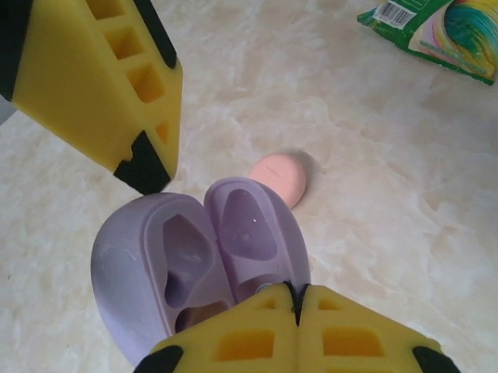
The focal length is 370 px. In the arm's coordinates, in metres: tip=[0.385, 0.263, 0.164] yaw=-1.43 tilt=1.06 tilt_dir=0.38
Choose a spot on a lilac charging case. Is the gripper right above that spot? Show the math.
Lilac charging case: pixel (176, 267)
Going straight down, the gripper lands at: (396, 357)
Gap right in the picture ≈ -0.021 m
Gap up in the picture ≈ 0.006 m
Picture right, in the arm's axes = (cos(yaw), sin(yaw)) = (cos(-1.43), sin(-1.43)) = (0.140, -0.990)
Picture up, in the arm's axes = (-sin(yaw), cos(yaw)) = (0.990, 0.140)
Move = gap right × picture right + gap up × picture up = -0.021 × (0.140, -0.990) + 0.006 × (0.990, 0.140) = (0.003, 0.022) m
Target = tip + move = (0.385, 0.263) + (0.003, 0.022) = (0.388, 0.285) m
Distance to move = √(0.003² + 0.022²) = 0.022 m
Lined up (within 0.02 m)? 0.022 ≥ 0.02, so no
